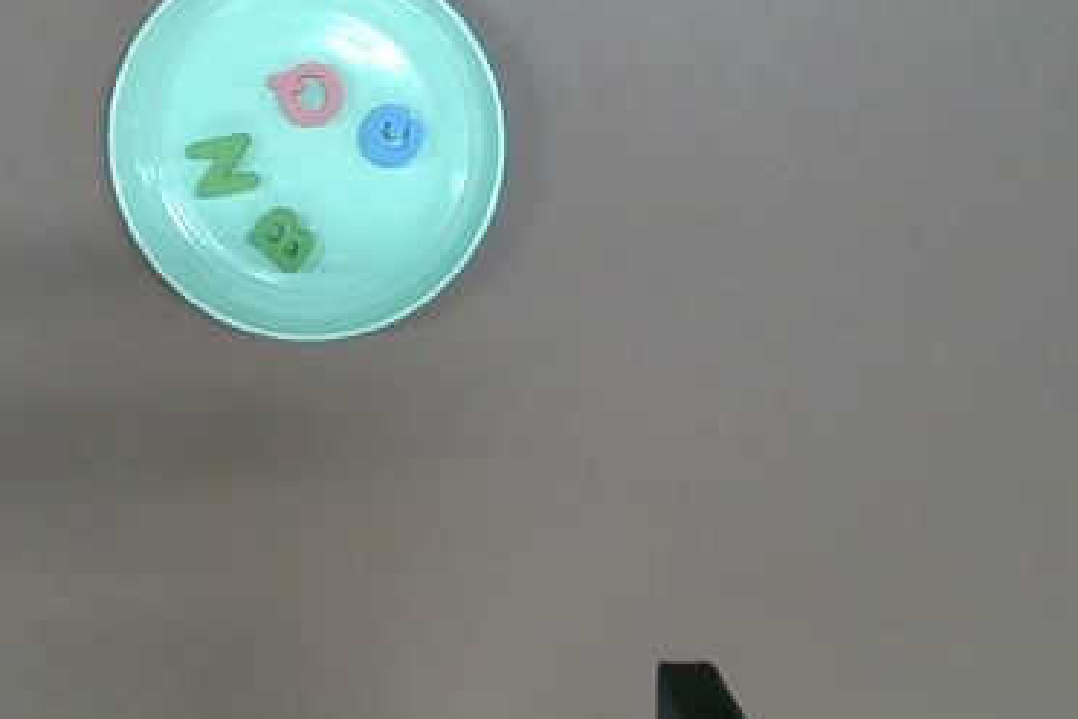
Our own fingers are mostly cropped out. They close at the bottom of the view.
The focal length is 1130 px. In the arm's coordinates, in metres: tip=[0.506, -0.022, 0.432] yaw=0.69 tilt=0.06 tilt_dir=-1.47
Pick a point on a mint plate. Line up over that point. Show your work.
Mint plate: at (395, 265)
Where the gripper would land: (399, 256)
Error right in the image ≈ -0.002 m
Error up in the image ≈ -0.004 m
Image right, in the arm's axes = (cos(yaw), sin(yaw)) = (cos(0.69), sin(0.69)) = (0.771, 0.637)
Image up, in the arm's axes = (-sin(yaw), cos(yaw)) = (-0.637, 0.771)
Move = error right × image right + error up × image up = -0.002 × (0.771, 0.637) + (-0.004) × (-0.637, 0.771) = (0.001, -0.004) m
Goal = tip + move = (0.506, -0.022) + (0.001, -0.004) = (0.507, -0.026) m
Length of the move = √(0.001² + (-0.004)²) = 0.004 m
Lined up already (within 0.02 m)? 0.004 < 0.02, so yes
